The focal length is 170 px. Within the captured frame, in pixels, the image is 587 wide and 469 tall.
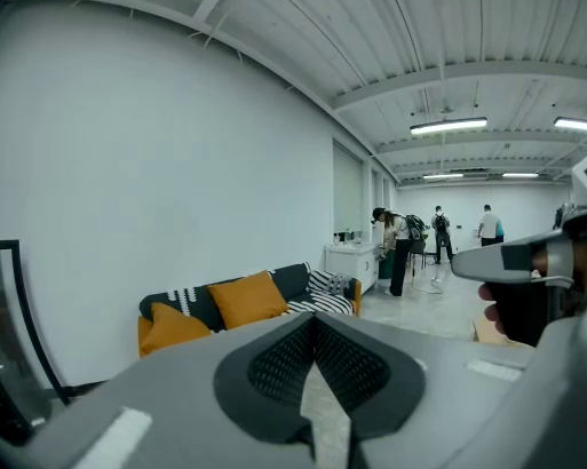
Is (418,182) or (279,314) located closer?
(279,314)

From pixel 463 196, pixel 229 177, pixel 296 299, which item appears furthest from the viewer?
pixel 463 196

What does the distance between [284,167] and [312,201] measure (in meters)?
0.556

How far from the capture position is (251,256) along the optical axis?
1.490m

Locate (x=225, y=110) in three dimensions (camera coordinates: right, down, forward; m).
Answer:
(-0.591, -1.025, 1.238)

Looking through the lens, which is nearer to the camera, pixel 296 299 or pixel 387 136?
pixel 296 299

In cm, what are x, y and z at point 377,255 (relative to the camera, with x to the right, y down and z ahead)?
(129.8, 33.9, 248.7)

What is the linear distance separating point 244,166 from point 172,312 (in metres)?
1.183

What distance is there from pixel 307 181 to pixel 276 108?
879mm

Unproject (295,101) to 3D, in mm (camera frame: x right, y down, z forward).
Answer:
(-17, -1607, 1784)

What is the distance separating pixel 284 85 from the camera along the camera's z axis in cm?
164.2

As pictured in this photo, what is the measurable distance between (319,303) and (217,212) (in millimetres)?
1124

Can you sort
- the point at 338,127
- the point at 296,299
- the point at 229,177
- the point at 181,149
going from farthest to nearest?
1. the point at 338,127
2. the point at 296,299
3. the point at 229,177
4. the point at 181,149

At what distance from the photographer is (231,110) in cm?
127.2

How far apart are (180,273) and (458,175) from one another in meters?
5.913

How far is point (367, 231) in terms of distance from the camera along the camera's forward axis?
3548 mm

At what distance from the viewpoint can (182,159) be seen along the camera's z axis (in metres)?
1.067

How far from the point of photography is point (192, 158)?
1.116 meters

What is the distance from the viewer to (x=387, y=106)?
196.9cm

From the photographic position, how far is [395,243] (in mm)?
2203

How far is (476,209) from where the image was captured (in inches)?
128.00

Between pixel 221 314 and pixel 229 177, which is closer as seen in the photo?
pixel 221 314

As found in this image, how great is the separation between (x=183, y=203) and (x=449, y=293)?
3554 mm
